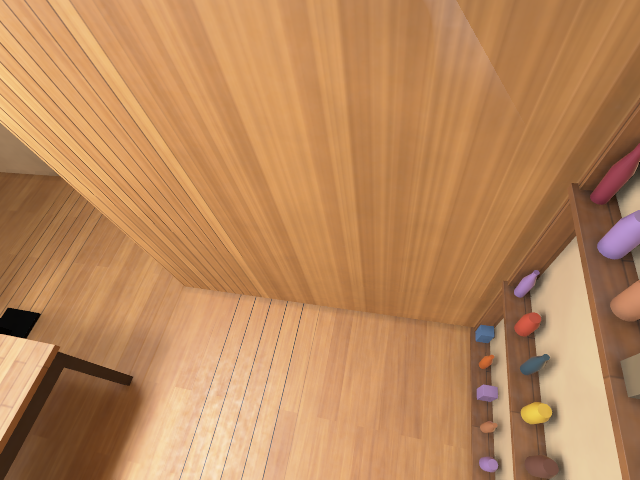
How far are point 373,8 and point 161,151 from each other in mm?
1091

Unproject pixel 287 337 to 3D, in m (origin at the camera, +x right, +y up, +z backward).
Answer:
(-0.255, -0.766, -2.785)

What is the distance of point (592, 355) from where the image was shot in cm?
116.1

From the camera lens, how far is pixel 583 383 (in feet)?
3.931

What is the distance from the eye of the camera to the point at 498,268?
1850 mm

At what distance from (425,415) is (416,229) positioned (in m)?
1.421

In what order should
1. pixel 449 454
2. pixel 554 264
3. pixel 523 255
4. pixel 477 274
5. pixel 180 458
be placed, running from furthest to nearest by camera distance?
pixel 180 458
pixel 449 454
pixel 477 274
pixel 523 255
pixel 554 264

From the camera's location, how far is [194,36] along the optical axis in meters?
1.064

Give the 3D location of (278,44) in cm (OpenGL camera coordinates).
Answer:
(-12.1, 56.9, -103.2)

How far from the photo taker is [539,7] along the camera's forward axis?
32.54 inches

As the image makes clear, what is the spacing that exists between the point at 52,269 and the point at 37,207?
980 millimetres

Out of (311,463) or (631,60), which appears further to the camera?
(311,463)

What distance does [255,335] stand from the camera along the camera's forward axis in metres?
2.830

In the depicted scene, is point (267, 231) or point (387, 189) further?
point (267, 231)

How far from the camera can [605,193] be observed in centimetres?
106.9

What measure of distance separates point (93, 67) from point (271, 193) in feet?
2.656

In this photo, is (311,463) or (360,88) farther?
(311,463)

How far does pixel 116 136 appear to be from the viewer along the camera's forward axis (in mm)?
1543

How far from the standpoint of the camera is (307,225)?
1860 millimetres

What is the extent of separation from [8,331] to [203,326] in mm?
1772

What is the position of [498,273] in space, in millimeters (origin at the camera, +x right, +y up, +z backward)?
(953, -179, -1893)

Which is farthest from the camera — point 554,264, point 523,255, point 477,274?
point 477,274

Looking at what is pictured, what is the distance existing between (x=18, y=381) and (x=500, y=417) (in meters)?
2.729
